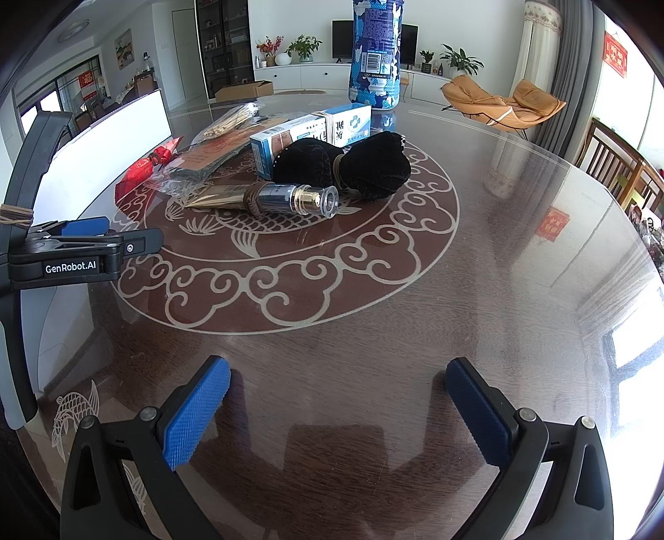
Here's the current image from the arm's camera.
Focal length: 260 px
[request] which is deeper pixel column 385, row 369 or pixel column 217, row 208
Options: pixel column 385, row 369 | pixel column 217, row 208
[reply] pixel column 217, row 208
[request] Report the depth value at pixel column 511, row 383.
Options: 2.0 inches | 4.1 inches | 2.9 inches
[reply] 4.1 inches
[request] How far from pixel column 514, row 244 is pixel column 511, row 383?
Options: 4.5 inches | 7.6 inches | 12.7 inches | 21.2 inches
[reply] 4.5 inches
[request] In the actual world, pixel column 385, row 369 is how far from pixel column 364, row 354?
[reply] 0.5 inches
